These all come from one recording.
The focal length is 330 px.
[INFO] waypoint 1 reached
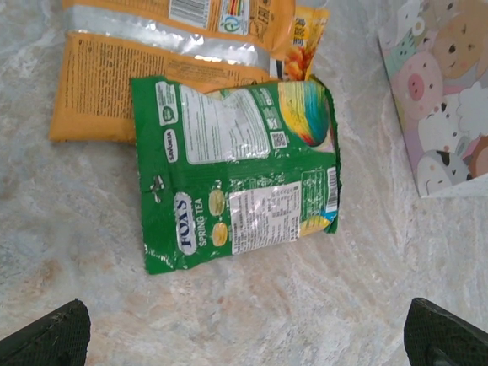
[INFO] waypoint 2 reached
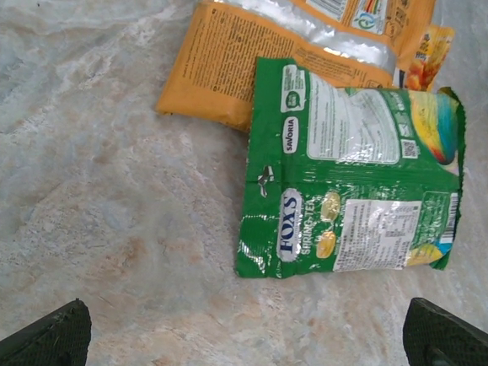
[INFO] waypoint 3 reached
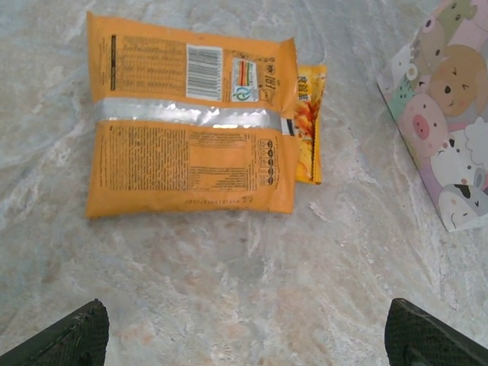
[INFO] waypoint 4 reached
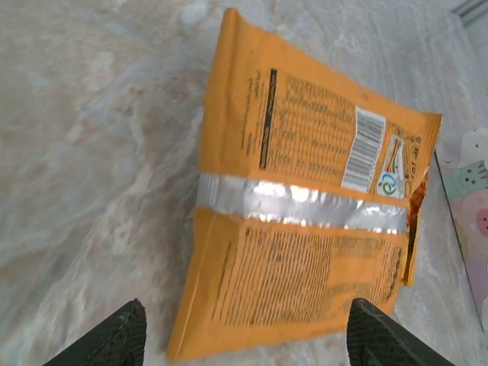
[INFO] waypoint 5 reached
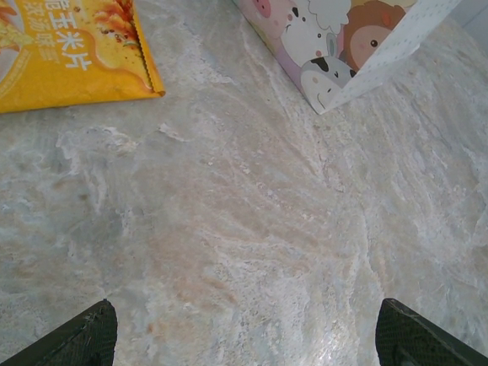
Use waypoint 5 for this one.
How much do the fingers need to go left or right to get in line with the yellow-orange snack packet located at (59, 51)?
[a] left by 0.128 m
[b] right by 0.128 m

[a] left by 0.128 m

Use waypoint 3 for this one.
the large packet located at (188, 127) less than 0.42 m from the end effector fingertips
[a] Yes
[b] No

[a] Yes

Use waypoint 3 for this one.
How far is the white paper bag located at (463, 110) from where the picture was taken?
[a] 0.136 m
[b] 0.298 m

[b] 0.298 m

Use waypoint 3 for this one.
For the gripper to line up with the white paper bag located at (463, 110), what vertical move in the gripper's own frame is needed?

up by 0.011 m

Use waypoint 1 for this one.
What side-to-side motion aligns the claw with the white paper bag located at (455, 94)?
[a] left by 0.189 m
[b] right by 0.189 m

[b] right by 0.189 m

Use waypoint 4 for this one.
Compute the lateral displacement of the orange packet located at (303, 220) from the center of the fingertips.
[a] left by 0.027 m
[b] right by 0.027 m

[b] right by 0.027 m

